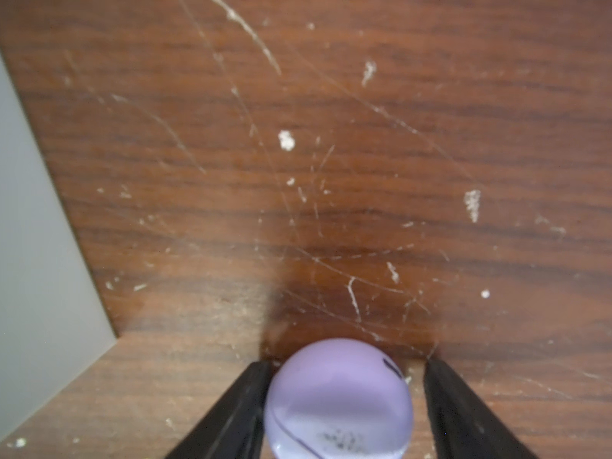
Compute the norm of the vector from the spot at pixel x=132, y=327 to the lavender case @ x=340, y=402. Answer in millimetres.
80 mm
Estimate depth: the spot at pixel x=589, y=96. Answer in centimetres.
6.3 cm
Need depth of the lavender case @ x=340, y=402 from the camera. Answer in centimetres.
7.4 cm
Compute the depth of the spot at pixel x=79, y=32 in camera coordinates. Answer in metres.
0.079 m
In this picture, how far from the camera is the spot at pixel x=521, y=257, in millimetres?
77 mm
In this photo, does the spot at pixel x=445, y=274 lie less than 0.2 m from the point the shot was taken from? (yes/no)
yes
